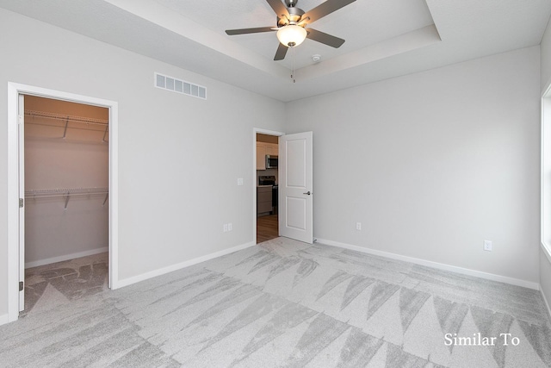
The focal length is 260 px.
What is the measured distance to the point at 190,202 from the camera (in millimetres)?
3689

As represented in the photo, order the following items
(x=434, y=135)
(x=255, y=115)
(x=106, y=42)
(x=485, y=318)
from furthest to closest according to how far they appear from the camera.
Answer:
(x=255, y=115)
(x=434, y=135)
(x=106, y=42)
(x=485, y=318)

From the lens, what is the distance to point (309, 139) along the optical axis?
15.5 ft

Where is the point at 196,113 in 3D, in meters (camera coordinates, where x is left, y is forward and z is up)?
(1.12, 3.72, 1.01)

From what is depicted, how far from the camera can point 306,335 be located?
2.09 meters

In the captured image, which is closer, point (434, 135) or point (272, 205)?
point (434, 135)

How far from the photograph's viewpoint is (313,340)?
203 centimetres

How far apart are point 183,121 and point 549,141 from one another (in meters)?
4.15

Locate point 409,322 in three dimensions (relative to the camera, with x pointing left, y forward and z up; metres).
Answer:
(-1.16, 2.26, -1.20)

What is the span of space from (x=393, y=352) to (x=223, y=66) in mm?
3534

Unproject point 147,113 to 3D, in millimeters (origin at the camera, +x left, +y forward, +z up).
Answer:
(1566, 3197, 865)

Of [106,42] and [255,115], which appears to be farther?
[255,115]

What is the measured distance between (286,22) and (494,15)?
73.9 inches

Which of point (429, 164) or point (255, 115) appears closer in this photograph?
point (429, 164)

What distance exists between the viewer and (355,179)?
14.2ft

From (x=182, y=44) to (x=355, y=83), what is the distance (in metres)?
2.57

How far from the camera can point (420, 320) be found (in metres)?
2.31

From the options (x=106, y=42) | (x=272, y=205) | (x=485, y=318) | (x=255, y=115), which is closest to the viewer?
(x=485, y=318)

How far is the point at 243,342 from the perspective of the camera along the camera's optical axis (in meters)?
2.00

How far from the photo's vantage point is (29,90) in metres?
2.40

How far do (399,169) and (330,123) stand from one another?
4.69ft

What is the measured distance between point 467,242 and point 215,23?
4.00 metres

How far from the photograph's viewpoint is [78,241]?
4.03 m
